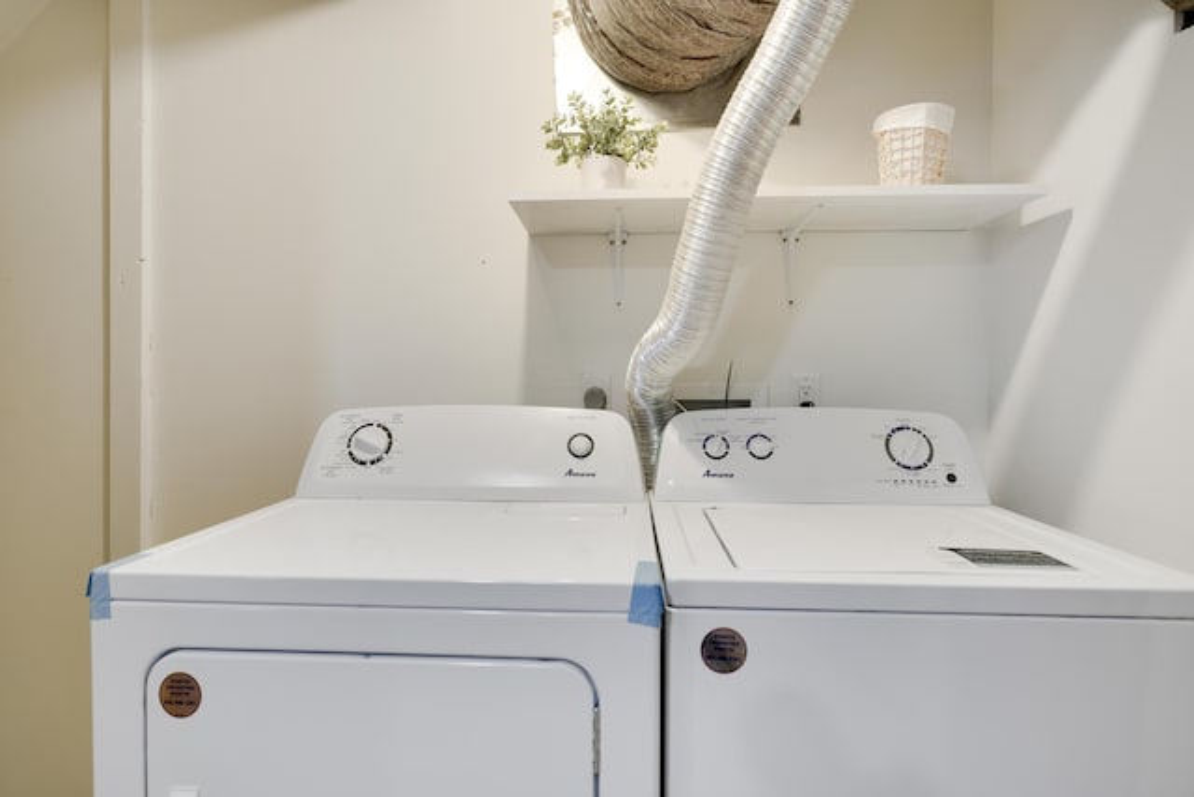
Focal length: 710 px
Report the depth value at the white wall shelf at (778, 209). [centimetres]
Its depth is about 152.0 centimetres.
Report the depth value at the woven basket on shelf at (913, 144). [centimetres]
Its depth is about 143.5 centimetres.
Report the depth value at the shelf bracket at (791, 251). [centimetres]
Its depth is about 166.6 centimetres.
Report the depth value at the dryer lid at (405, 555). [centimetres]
Its depth is about 99.8 centimetres.
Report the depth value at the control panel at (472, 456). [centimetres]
Its depth is about 136.9 centimetres.
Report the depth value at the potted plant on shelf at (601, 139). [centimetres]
Its depth is about 150.1 centimetres.
